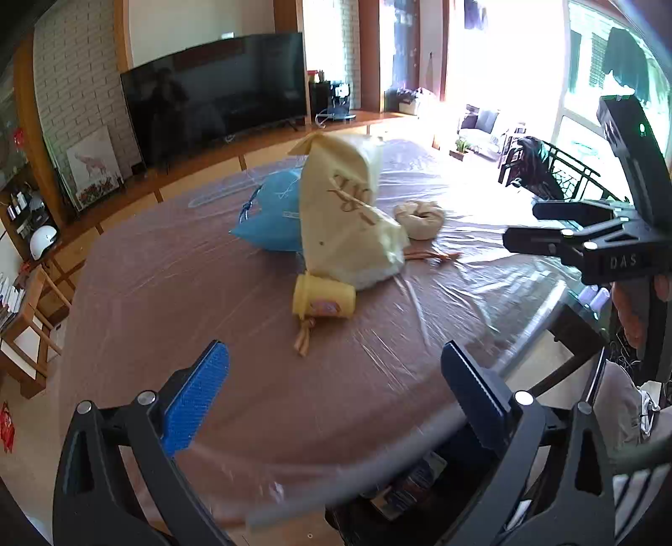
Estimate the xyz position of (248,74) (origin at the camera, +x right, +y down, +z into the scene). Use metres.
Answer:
(-0.549, -1.299, 1.234)

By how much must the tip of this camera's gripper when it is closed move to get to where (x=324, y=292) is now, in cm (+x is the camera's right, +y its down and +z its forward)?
(-0.6, -2.3, 4.7)

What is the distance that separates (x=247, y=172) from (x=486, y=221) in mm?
373

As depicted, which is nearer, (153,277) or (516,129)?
(153,277)

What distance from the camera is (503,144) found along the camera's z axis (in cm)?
210.6

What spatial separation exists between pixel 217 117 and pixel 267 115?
1.184ft

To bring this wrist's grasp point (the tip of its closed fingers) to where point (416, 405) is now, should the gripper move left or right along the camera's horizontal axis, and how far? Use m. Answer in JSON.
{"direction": "right", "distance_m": 0.054}

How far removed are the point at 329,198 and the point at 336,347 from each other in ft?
0.335

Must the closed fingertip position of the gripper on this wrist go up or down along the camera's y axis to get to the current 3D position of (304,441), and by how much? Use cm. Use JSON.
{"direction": "down", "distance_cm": 6.5}

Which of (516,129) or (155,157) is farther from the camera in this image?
(516,129)

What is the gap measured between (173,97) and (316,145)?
5.359 ft

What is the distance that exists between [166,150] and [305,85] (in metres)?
1.052

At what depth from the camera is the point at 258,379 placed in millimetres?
159

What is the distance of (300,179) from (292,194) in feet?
0.168

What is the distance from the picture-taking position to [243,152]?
4.621ft

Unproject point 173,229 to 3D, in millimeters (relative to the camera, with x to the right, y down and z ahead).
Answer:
(-211, -60, 292)

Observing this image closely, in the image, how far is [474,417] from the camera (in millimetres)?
70

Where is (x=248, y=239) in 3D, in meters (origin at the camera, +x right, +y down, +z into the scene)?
(-0.070, -0.029, 0.204)

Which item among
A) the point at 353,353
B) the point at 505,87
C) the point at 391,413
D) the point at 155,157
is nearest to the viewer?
the point at 391,413

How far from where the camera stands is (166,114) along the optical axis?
1.093 m

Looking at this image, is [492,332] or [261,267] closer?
[492,332]

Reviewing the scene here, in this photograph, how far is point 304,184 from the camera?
169 millimetres

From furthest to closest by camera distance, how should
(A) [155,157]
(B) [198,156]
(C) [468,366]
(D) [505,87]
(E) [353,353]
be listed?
(D) [505,87]
(B) [198,156]
(A) [155,157]
(E) [353,353]
(C) [468,366]

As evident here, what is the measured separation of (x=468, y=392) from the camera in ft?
0.253

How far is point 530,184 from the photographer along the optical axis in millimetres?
1391

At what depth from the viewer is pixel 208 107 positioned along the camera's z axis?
124.5 centimetres

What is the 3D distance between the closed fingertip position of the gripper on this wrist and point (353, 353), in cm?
4.9
